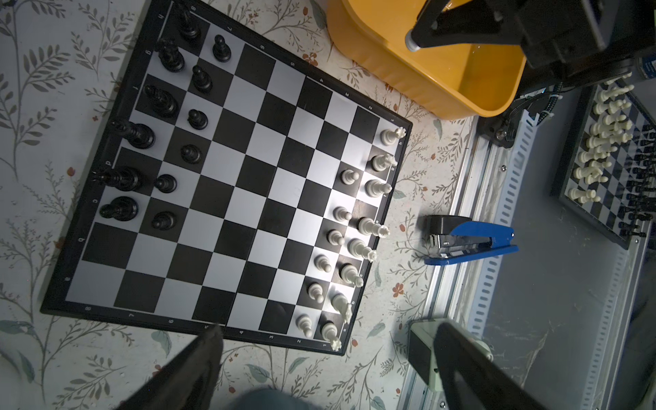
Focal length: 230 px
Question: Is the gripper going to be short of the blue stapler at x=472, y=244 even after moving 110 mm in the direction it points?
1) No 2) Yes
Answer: 2

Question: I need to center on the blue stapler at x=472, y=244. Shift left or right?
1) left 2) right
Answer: 2

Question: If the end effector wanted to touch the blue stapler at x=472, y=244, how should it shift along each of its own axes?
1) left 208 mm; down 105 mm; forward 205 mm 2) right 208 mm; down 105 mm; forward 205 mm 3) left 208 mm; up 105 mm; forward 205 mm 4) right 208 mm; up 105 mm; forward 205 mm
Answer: 2

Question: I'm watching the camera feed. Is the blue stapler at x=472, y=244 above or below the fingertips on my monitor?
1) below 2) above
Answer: 2

